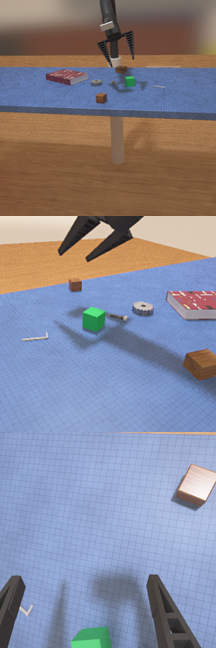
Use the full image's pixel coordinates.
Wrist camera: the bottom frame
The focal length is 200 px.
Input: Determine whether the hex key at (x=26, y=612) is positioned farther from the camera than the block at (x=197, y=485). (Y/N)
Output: Y
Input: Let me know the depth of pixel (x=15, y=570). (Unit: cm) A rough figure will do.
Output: 31 cm
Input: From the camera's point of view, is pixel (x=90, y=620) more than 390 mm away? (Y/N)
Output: N
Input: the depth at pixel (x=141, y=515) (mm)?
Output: 258 mm
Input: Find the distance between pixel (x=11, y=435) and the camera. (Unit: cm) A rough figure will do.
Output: 31 cm
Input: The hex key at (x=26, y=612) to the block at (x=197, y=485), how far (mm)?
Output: 282 mm
